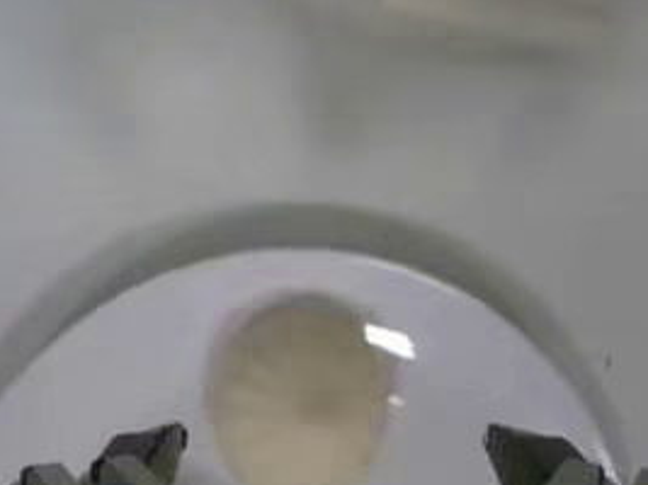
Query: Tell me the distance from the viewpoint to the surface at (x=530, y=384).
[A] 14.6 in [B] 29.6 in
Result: [A]
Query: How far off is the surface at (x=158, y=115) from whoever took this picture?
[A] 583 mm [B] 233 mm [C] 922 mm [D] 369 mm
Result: [D]
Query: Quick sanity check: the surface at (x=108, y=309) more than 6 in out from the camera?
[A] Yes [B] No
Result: [A]
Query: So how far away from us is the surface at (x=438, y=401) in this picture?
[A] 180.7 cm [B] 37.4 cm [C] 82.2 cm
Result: [B]
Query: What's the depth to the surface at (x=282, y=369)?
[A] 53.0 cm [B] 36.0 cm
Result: [B]
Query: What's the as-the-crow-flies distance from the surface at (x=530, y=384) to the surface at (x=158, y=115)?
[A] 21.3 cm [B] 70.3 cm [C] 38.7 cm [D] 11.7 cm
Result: [A]
